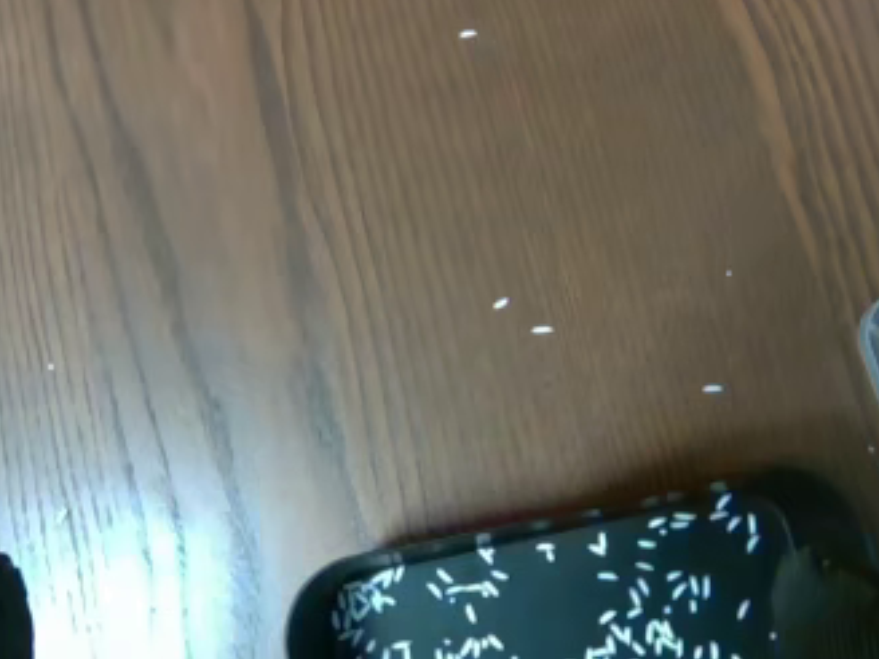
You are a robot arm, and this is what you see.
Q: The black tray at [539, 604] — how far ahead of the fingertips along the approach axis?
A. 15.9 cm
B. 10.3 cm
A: A
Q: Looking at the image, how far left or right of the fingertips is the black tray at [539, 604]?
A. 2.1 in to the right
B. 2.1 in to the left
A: A
